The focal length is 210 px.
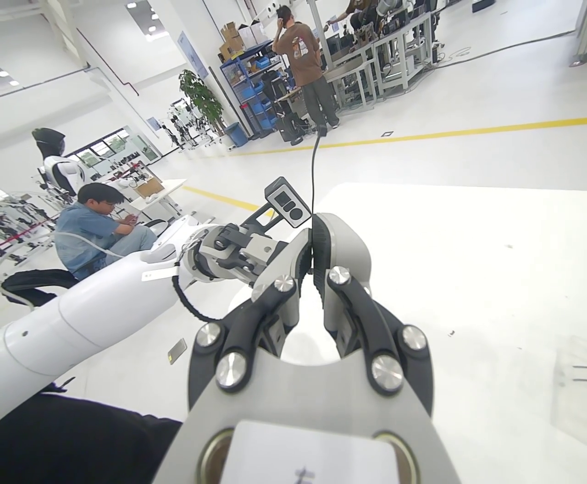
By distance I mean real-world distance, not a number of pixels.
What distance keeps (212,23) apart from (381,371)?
610.7cm

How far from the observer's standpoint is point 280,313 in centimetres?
8.0

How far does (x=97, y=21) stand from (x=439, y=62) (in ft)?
23.602

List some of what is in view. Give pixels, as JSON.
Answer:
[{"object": "zip tie", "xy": [313, 184]}]

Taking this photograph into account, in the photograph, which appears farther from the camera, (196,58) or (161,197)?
(196,58)

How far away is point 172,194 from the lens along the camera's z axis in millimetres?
4286

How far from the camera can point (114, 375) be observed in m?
1.456

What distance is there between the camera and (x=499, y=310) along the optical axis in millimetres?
321

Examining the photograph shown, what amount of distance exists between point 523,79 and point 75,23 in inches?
315.01

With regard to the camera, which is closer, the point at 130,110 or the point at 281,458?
the point at 281,458

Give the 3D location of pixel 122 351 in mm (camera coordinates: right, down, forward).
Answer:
(-1485, 982, 1607)

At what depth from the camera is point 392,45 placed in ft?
10.804

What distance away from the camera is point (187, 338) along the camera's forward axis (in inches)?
56.71

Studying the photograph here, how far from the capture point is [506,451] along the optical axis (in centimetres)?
22.6

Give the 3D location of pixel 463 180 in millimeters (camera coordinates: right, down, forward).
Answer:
(1133, -343, 1518)

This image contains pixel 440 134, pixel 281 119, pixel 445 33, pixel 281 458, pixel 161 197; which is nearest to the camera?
pixel 281 458

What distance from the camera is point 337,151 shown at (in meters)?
2.798

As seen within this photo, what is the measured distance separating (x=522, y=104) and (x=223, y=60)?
5.160 metres
